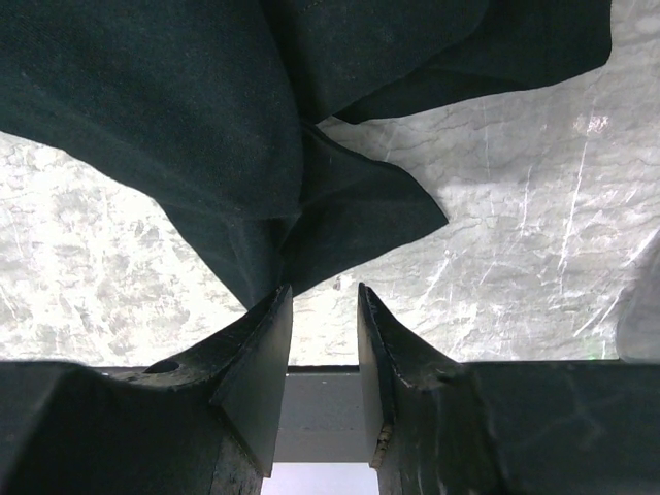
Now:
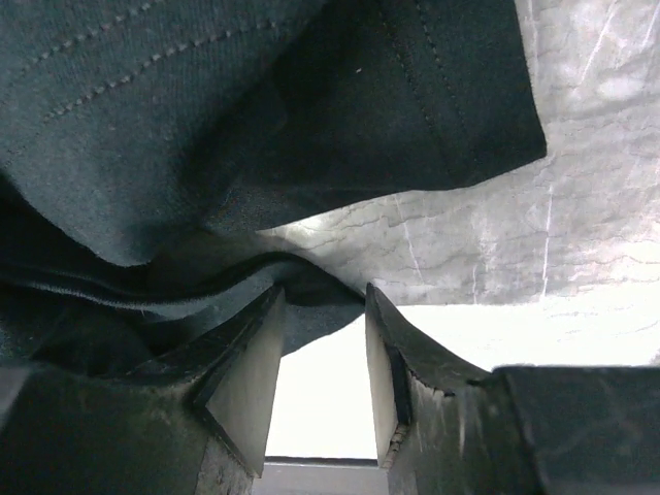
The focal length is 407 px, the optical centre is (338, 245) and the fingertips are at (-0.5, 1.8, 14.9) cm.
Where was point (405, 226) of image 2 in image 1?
[486, 129]
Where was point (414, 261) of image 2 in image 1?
[486, 160]
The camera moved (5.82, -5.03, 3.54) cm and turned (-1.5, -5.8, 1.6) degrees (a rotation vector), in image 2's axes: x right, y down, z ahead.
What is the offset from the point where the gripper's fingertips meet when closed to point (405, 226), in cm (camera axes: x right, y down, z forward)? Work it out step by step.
In image 1: (486, 129)
Lens distortion: small
Corrected for the turn = (486, 129) rotated by (1.5, 5.8, -1.6) degrees = (532, 107)
Disparity in x = 532 − 405 = 127 px
Pixels from centre = 532 − 338 = 194 px
Depth = (focal length × move right − pixels from centre × move ahead) / disparity = (407 × 5.82 − 194 × 3.54) / 127 = (2368.74 − 686.76) / 127 = 1681.98 / 127 = 13.2 cm
Right of the camera = (x − centre x) × depth / focal length = (405 − 338) × 13.2 / 407 = 2.2 cm
Down from the camera = (y − centre y) × depth / focal length = (226 − 245) × 13.2 / 407 = -0.6 cm
Offset = (right, down, depth) − fingertips = (2.2, -0.6, 13.2) − (-0.5, 1.8, 14.9) = (2.7, -2.4, -1.7) cm
Between the fingers? no
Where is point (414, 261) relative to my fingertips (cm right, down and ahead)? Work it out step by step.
In image 1: (486, 160)
Lens distortion: small
Corrected for the turn = (486, 160) rotated by (1.5, 5.8, -1.6) degrees = (533, 140)
Disparity in y = 140 − 261 = -121 px
Pixels from centre = 140 − 245 = -105 px
Depth = (focal length × move down − pixels from centre × move ahead) / disparity = (407 × (-5.03) − (-105) × 3.54) / (-121) = (-2047.21 − (-371.7)) / (-121) = -1675.51 / (-121) = 13.8 cm
Right of the camera = (x − centre x) × depth / focal length = (414 − 338) × 13.8 / 407 = 2.6 cm
Down from the camera = (y − centre y) × depth / focal length = (261 − 245) × 13.8 / 407 = 0.5 cm
Offset = (right, down, depth) − fingertips = (2.6, 0.5, 13.8) − (-0.5, 1.8, 14.9) = (3.1, -1.3, -1.1) cm
Between the fingers? maybe
